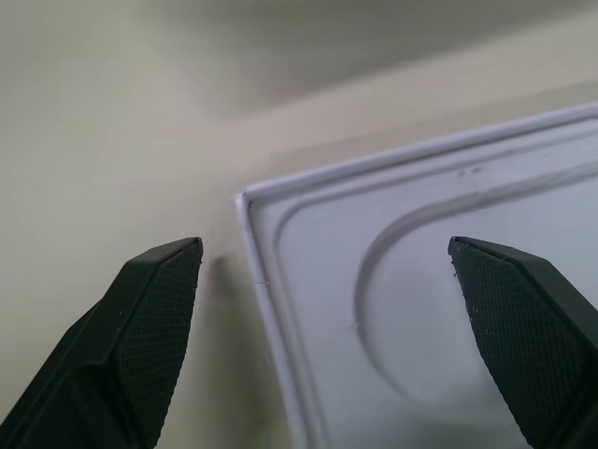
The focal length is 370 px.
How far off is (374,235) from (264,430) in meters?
0.060

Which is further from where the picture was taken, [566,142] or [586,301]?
[566,142]

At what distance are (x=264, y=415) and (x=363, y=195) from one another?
0.068m

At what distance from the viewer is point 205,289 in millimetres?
106

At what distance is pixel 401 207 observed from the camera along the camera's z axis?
0.374 feet

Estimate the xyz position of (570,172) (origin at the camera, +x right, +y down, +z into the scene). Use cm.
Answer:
(9.4, -1.7, 12.3)

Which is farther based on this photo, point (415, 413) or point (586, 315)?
point (415, 413)

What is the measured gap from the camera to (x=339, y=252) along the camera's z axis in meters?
0.105

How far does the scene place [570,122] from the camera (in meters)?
0.130

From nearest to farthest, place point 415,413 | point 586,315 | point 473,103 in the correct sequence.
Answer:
point 586,315
point 415,413
point 473,103

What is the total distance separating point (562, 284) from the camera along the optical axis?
0.068 metres

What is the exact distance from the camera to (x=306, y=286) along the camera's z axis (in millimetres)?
105

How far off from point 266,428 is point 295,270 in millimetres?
42

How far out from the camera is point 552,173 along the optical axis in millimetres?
123

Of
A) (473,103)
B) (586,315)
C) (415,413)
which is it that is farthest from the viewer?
(473,103)

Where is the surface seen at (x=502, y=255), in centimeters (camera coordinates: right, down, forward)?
(4.4, 0.7, 7.8)

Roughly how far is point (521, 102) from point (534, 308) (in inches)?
3.84

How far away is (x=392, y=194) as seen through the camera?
0.380 feet

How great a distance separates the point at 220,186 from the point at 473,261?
76mm

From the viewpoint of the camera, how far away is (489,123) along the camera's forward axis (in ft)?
0.421

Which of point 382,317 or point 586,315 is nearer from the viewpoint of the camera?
point 586,315

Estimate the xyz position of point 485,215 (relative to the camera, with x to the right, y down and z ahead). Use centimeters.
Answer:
(6.2, -0.3, 11.8)

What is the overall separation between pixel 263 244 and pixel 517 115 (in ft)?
0.333
